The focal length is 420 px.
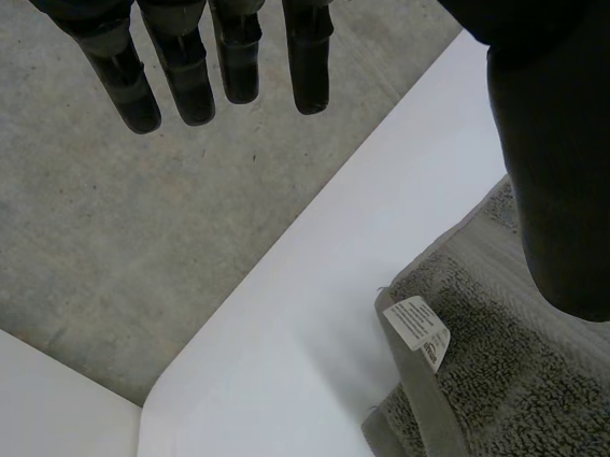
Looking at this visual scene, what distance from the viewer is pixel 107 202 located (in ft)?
1.733

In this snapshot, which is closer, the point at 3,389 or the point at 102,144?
the point at 3,389

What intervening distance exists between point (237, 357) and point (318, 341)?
0.420ft

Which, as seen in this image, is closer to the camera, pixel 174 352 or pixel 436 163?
pixel 436 163

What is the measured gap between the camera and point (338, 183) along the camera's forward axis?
574 mm

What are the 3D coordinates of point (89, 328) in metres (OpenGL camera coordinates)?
(-0.278, -0.130, -0.550)

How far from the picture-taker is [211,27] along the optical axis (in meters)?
0.524

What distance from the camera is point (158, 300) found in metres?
0.568

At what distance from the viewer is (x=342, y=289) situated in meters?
0.396

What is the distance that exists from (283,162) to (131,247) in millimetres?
227

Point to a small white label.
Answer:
(417,328)

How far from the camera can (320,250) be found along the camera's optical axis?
1.587 ft

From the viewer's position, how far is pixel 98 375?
561 millimetres

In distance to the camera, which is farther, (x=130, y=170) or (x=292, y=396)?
(x=130, y=170)

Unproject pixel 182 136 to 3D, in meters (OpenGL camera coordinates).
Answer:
(-0.154, 0.116, -0.539)

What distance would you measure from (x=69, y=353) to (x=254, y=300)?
0.254m

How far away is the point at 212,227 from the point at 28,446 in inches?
11.88

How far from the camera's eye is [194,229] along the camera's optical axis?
1.853ft
